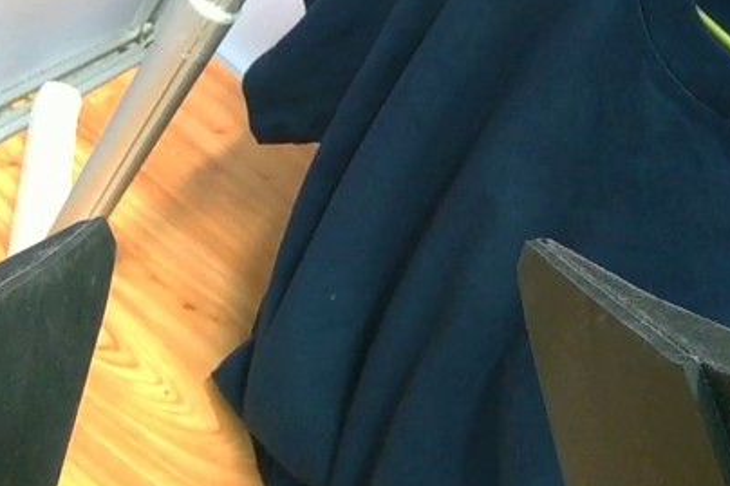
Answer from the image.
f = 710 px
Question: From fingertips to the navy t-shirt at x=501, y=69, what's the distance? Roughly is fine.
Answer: ~232 mm

